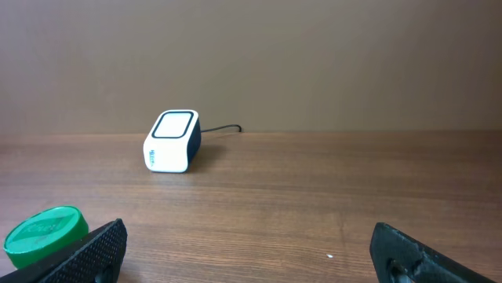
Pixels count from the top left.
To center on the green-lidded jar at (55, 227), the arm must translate left.
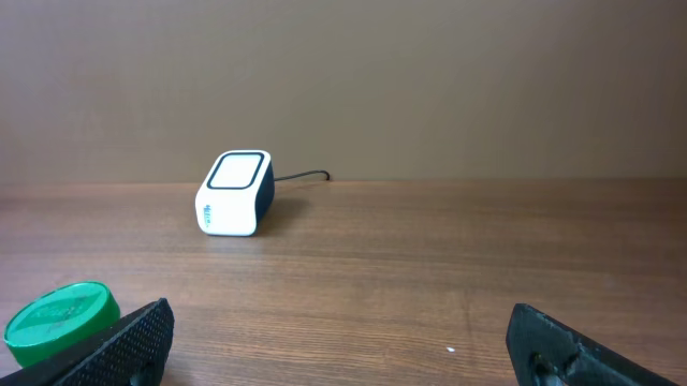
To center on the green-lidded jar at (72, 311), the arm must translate left.
